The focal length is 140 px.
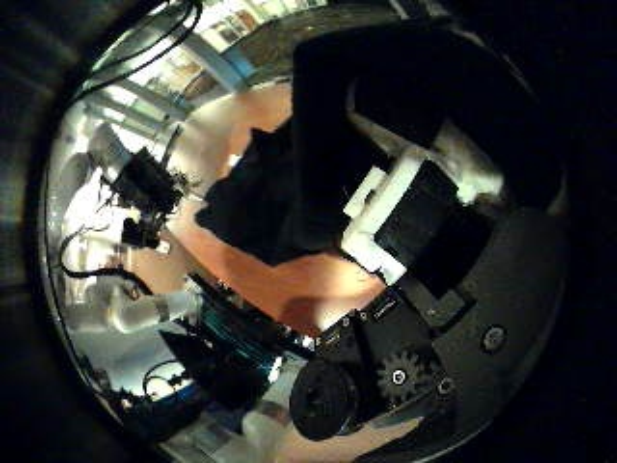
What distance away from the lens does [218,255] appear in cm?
33.9

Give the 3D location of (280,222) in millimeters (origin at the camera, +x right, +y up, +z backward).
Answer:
(-42, 9, -265)

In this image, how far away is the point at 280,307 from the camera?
0.268 metres

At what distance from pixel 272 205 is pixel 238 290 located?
21.5 centimetres

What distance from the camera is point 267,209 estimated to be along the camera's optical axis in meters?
0.278

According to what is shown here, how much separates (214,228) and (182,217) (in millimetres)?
258

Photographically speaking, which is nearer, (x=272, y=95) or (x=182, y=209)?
(x=272, y=95)

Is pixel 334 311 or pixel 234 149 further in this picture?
pixel 234 149

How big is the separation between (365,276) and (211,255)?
375 mm

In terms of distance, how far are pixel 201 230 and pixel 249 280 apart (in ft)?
0.743

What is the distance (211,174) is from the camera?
389mm

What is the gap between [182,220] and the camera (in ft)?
1.395

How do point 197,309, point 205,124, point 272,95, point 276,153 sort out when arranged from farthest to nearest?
point 205,124, point 197,309, point 272,95, point 276,153

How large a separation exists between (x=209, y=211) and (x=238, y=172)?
4.75 inches

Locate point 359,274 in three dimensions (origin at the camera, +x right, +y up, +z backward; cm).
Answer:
(9.3, -7.8, -22.7)

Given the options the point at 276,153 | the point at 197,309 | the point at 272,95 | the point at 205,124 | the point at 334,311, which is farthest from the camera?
the point at 205,124

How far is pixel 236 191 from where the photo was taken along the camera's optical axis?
12.10 inches

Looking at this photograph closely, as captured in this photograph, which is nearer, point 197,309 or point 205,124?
point 197,309

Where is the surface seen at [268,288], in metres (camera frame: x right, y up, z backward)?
(-0.071, -0.124, -0.281)

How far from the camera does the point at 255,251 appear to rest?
27.6 centimetres

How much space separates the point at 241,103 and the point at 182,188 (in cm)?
38.9

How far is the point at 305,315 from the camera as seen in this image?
250mm

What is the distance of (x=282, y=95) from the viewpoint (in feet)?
1.105
